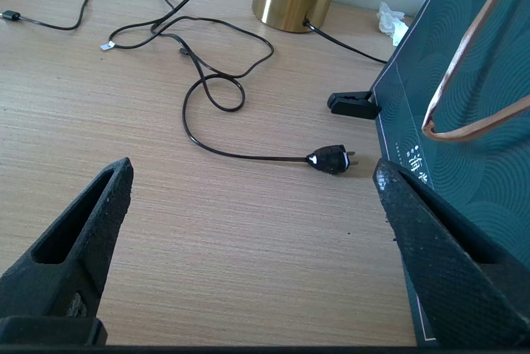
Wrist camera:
**8 cm of clearance, enough for the plug at x=329, y=159?
A: No
B: Yes**
B

